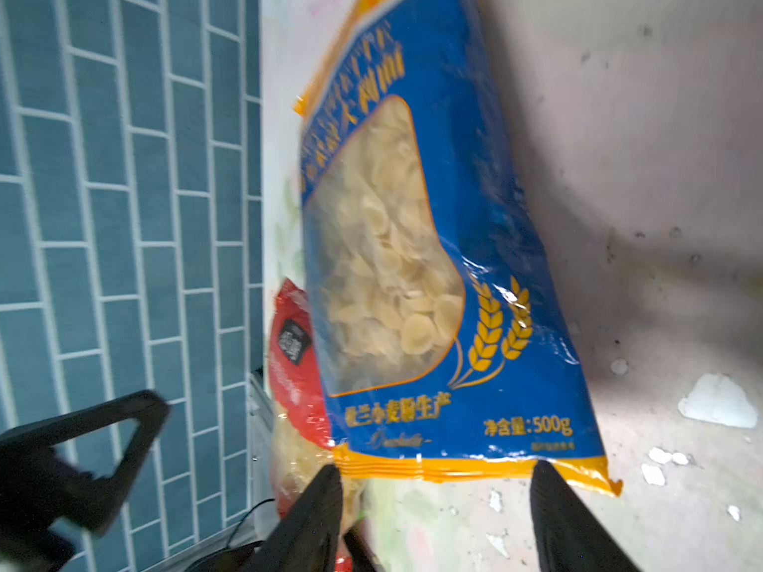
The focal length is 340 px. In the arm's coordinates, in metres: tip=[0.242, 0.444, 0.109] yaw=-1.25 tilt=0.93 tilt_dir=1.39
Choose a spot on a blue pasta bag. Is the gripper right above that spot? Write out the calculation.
Blue pasta bag: at (453, 382)
Spot straight below the gripper: (513, 430)
Gap right in the image ~ -0.027 m
Gap up in the image ~ 0.010 m
Image right, in the arm's axes = (cos(yaw), sin(yaw)) = (cos(-1.25), sin(-1.25)) = (0.315, -0.949)
Image up, in the arm's axes = (-sin(yaw), cos(yaw)) = (0.949, 0.315)
Move = gap right * image right + gap up * image up = -0.027 * (0.315, -0.949) + 0.010 * (0.949, 0.315) = (0.001, 0.029) m
Target = tip + move = (0.242, 0.444) + (0.001, 0.029) = (0.243, 0.473) m
Length of the move = sqrt(0.001**2 + 0.029**2) = 0.029 m
Lined up (within 0.02 m)? 0.029 >= 0.02, so no
